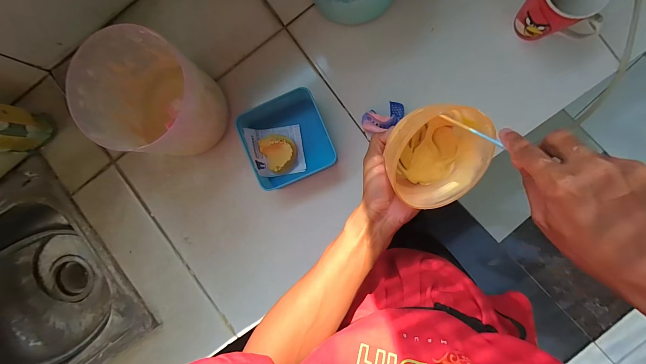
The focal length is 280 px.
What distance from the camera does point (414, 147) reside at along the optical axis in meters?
0.370

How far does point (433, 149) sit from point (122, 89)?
1.579 ft

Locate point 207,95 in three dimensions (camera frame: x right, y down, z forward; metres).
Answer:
(-0.172, -0.129, 0.419)

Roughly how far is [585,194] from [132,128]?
0.578m

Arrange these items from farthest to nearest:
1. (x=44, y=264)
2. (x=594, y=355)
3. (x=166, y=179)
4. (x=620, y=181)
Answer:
(x=594, y=355) → (x=44, y=264) → (x=166, y=179) → (x=620, y=181)

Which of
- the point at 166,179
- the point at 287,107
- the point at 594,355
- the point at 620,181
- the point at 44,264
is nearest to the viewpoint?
the point at 620,181

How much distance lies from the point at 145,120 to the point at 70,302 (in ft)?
1.724

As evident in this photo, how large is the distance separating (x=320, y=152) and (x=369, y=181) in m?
0.168

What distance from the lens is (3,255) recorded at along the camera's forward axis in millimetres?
628

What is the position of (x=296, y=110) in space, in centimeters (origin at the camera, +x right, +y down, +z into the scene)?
(-4.4, -11.9, 46.7)

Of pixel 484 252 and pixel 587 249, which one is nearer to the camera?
pixel 587 249

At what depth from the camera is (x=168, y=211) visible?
0.514 m

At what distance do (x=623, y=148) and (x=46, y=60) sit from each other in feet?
7.819

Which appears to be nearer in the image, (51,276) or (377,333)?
(377,333)

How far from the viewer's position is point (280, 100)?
451 millimetres

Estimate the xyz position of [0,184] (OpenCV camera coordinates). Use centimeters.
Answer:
(-59.0, 0.5, 51.6)

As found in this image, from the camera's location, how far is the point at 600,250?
0.206 metres

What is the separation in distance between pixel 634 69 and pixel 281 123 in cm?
178.9

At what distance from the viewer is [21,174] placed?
540mm

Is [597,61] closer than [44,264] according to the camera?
Yes

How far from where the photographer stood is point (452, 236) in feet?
5.529

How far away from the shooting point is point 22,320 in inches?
26.38

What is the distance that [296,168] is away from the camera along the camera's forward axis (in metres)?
0.491
